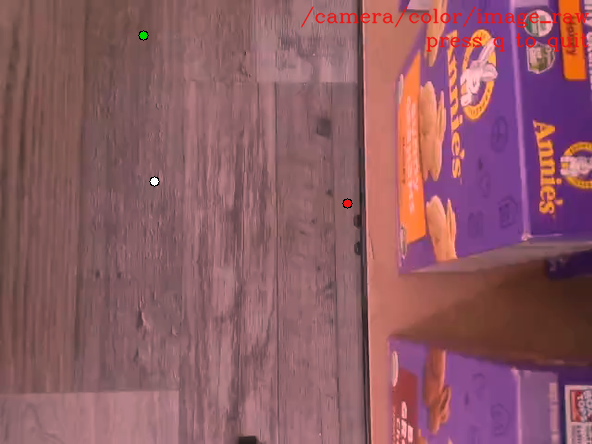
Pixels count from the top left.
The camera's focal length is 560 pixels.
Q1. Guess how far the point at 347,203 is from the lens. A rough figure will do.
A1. Somewhere near 452mm.

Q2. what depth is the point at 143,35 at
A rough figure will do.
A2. Estimated at 465mm.

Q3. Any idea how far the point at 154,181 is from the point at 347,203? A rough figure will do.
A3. Best guess: 157mm.

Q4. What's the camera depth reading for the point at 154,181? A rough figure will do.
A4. Maybe 451mm.

